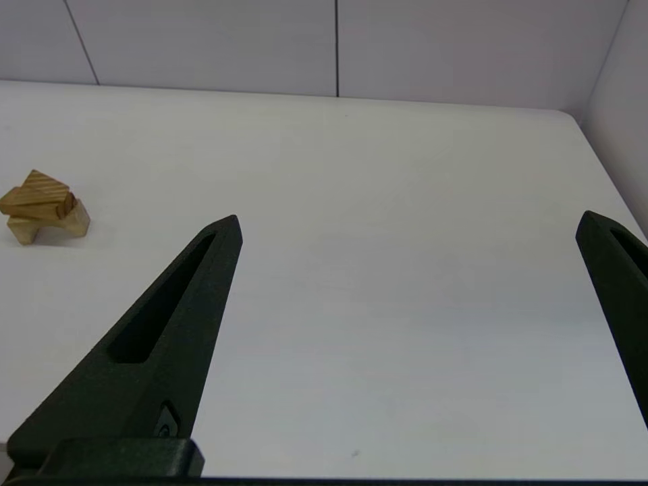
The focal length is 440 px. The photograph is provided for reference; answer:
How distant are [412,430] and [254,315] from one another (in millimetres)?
153

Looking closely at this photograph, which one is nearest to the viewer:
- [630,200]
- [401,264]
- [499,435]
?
[499,435]

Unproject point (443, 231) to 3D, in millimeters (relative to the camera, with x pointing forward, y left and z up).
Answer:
(430, -120, 11)

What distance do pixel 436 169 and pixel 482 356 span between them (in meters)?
0.265

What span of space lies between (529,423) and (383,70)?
19.47 inches

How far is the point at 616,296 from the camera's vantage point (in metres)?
0.094

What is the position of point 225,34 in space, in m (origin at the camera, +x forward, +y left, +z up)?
(0.608, 0.133, 0.284)

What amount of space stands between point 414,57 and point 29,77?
58.0 centimetres

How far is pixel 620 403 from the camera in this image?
28.3 cm

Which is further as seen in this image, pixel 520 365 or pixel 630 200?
pixel 630 200

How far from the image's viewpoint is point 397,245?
0.417 meters

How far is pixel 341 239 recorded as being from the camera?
428 millimetres

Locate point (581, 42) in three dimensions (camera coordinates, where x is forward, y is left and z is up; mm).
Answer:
(542, -340, 265)

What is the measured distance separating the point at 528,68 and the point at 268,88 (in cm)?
37.1

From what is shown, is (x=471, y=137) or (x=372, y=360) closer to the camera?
(x=372, y=360)

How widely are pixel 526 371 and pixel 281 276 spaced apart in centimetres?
21.5

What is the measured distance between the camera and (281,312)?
1.189 feet

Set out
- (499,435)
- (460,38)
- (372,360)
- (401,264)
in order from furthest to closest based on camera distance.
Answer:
1. (460,38)
2. (401,264)
3. (372,360)
4. (499,435)

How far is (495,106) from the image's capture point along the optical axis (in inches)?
24.53

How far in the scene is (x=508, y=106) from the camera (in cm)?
61.6

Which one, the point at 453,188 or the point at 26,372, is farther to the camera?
the point at 453,188

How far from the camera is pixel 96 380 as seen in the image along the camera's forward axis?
0.074 m

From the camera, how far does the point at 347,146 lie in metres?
0.566
